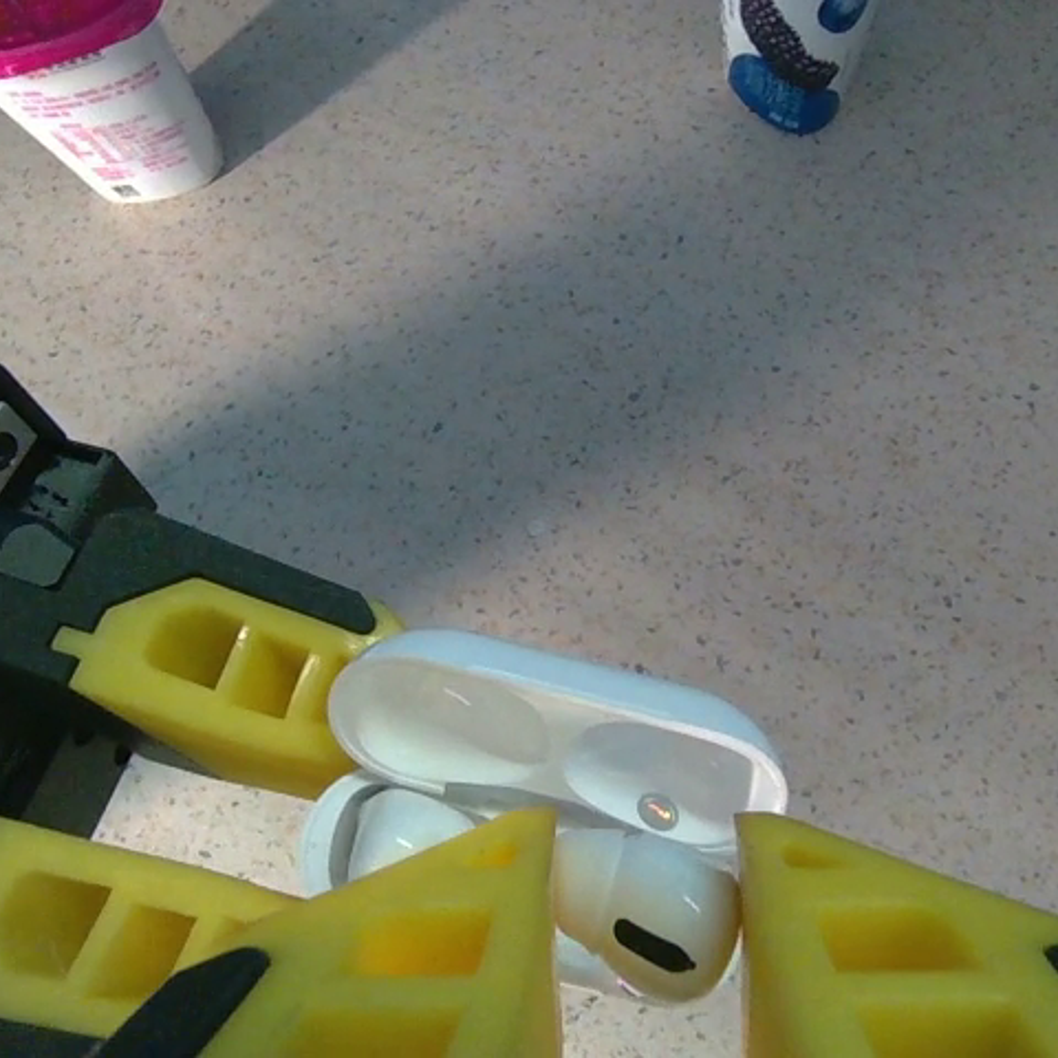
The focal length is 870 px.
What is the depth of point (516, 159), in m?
0.419
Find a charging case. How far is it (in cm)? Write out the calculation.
Location: (486, 726)
Edges: (358, 763), (766, 740)
Size in the image = √((766 − 358)² + (763 − 740)²) = 409 px
True size ≈ 5.3 cm
Distance from the camera = focal length × true size / size in the image = 870 × 5.3 / 409 = 11.3 cm
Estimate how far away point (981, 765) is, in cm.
31.8
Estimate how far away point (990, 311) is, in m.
0.381
